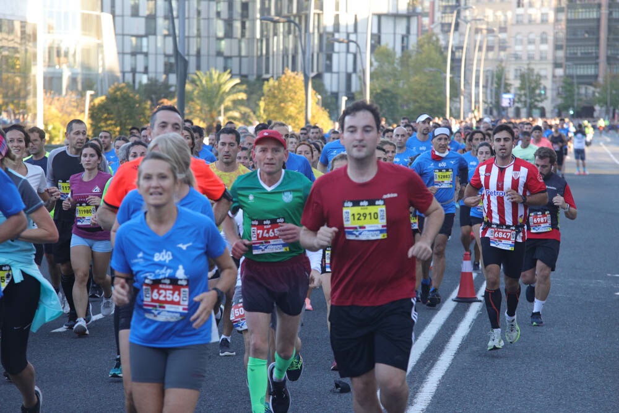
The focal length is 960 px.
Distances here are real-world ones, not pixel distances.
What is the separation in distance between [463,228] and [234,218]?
6.85 metres

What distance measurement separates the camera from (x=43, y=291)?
6.04m

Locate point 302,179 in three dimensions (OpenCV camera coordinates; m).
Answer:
(-0.05, -0.19, 6.58)

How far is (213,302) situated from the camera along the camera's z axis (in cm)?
468

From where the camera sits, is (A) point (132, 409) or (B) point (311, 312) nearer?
(A) point (132, 409)

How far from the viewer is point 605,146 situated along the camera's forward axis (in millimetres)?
73500

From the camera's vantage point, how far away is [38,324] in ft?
19.6

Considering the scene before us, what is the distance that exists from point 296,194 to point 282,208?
13 centimetres

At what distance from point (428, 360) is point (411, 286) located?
3.09 m

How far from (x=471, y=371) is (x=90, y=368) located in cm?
315

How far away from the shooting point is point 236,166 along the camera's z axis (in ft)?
29.2

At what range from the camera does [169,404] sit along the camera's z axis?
4.54 meters

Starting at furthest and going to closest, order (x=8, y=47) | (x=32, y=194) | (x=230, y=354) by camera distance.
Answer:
(x=8, y=47) > (x=230, y=354) > (x=32, y=194)

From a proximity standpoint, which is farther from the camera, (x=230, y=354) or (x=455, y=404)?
(x=230, y=354)

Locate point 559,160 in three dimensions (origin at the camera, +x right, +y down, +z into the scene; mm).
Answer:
(8455, -1568, 32531)

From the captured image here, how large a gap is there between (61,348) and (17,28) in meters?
32.9

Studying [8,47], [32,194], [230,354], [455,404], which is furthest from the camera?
[8,47]

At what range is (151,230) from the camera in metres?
4.64

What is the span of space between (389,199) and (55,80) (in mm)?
56685

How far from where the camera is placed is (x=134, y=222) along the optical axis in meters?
4.70

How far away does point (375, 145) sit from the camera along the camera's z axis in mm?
5242

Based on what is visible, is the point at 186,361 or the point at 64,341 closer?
the point at 186,361

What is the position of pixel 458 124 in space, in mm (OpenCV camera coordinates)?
(7456, -4092, 48250)
